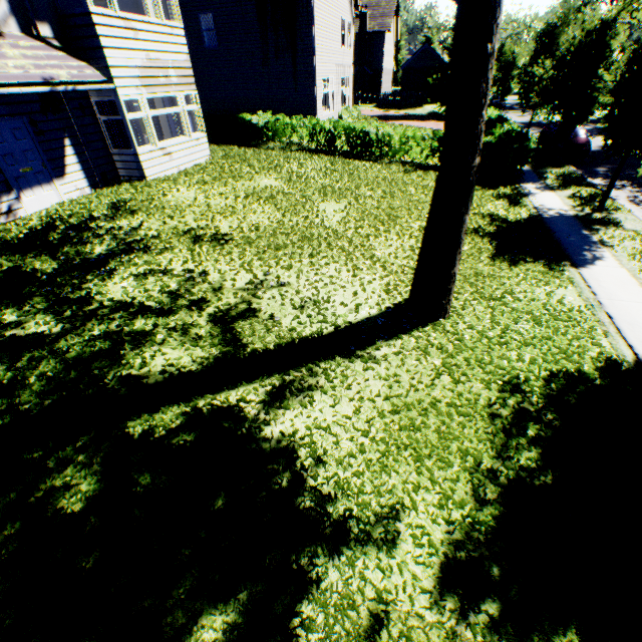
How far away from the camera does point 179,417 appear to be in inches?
161

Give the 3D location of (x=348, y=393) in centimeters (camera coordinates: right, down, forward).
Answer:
(41, 109, 480)

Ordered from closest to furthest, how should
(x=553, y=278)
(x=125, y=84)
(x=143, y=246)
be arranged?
(x=143, y=246) < (x=553, y=278) < (x=125, y=84)

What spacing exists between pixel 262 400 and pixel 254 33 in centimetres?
2296

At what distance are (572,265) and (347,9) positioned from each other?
83.6 feet

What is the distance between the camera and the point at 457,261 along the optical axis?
582 cm

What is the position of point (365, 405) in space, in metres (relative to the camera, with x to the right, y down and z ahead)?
(0.65, 1.23, 4.68)

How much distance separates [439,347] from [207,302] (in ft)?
14.4

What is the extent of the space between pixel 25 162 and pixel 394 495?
12.2 metres

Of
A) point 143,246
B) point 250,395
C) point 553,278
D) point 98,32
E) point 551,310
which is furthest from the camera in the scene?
point 98,32

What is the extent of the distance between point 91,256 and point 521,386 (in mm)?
9050

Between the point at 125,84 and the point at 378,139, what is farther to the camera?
the point at 378,139

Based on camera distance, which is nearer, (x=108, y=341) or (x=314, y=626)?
(x=314, y=626)

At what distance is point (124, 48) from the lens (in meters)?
9.87

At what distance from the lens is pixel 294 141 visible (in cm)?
1831

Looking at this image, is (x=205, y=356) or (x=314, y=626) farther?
(x=205, y=356)

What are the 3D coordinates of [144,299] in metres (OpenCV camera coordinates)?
(-3.33, -0.41, 6.07)

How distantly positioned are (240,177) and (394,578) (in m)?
13.3

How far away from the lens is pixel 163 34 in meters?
11.1

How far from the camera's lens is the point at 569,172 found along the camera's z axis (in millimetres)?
16406

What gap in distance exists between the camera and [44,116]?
9.09 m

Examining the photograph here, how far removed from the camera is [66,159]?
9812mm

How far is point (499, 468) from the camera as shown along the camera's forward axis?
13.5ft
